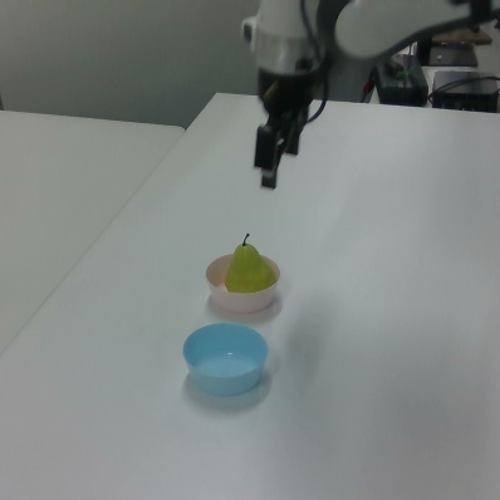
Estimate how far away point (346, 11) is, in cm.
78.7
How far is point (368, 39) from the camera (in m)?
0.80
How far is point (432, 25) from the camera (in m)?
0.79
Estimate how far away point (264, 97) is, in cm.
98.3
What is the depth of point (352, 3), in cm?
78.2
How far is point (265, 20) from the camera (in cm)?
91.1
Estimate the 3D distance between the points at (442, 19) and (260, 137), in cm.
26.7
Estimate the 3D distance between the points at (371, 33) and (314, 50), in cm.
13.7
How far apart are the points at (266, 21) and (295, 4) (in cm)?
4.4
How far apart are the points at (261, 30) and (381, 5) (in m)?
0.18
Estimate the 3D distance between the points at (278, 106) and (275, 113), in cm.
1.2
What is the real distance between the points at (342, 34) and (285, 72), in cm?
15.1
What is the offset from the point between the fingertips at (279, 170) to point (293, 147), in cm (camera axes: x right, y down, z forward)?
2.2, -3.6, 1.8
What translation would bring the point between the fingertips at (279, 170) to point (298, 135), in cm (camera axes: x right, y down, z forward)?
2.7, -5.0, 0.1
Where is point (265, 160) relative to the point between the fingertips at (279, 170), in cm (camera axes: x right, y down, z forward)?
-2.9, -0.1, -7.3
